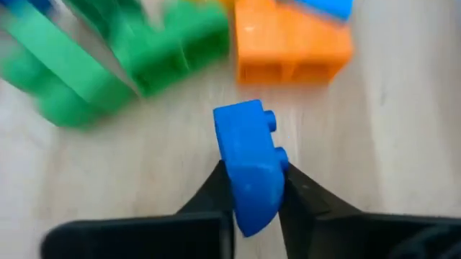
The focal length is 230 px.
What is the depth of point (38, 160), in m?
0.132
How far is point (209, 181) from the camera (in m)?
0.082
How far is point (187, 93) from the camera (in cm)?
14.9
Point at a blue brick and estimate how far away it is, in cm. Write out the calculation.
Pixel: (255, 161)
Endpoints: (241, 103), (269, 221)
Span in the image = √((269 − 241)² + (221 − 103)²) = 121 px
Physical span ≈ 4.7 cm
Distance from the camera = focal length × physical span / span in the image = 230 × 4.7 / 121 = 8.9 cm
